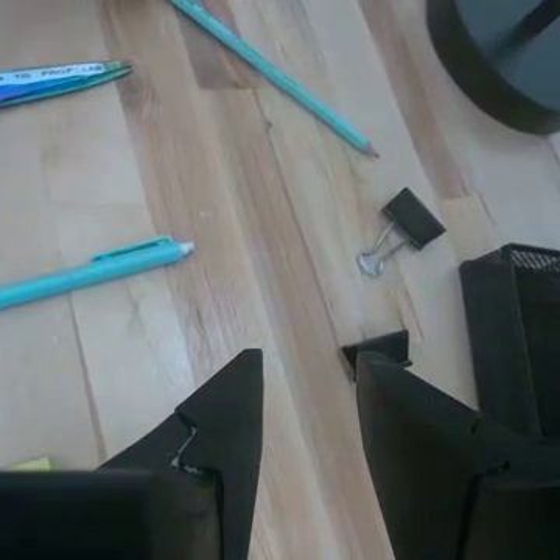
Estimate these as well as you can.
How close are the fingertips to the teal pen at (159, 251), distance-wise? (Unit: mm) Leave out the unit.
139
